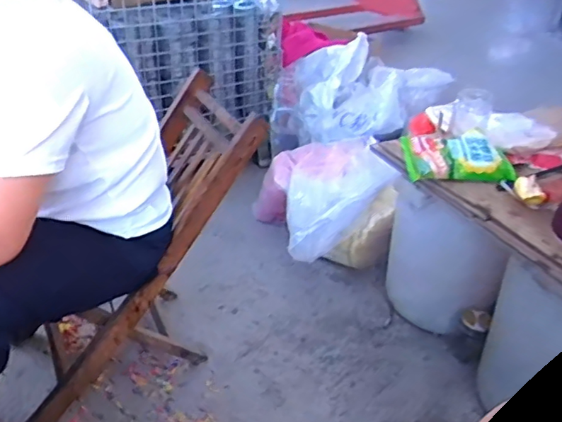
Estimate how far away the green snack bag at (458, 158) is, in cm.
120.0
